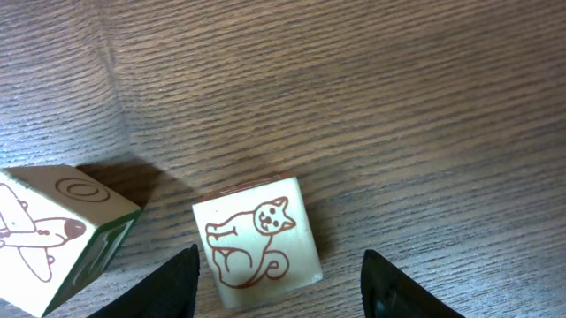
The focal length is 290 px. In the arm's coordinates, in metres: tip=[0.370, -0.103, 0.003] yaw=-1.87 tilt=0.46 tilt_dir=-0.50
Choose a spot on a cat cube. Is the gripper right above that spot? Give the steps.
Cat cube: pixel (250, 215)
Going straight down, the gripper lands at: (279, 263)
Offset right in the picture ≈ -0.009 m
Offset up in the picture ≈ 0.019 m
Picture right, in the arm's axes = (cos(yaw), sin(yaw)) = (cos(-1.87), sin(-1.87)) = (-0.295, -0.956)
Picture up, in the arm's axes = (-sin(yaw), cos(yaw)) = (0.956, -0.295)
Move = offset right × picture right + offset up × picture up = -0.009 × (-0.295, -0.956) + 0.019 × (0.956, -0.295) = (0.021, 0.003) m
New position = tip + move = (0.370, -0.103) + (0.021, 0.003) = (0.391, -0.100) m
Distance to move = √(0.021² + 0.003²) = 0.021 m
Lined up (within 0.02 m)? 0.021 ≥ 0.02, so no
